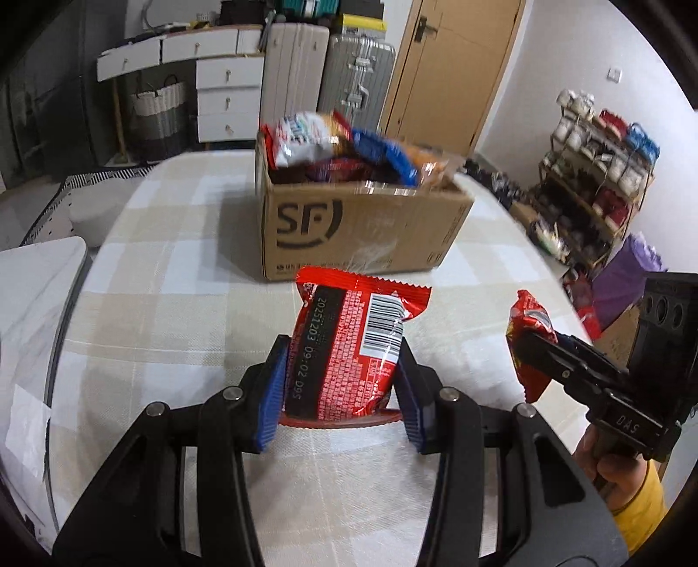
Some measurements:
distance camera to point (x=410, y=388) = 0.087 m
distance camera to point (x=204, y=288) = 0.286 m
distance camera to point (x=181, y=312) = 0.257 m
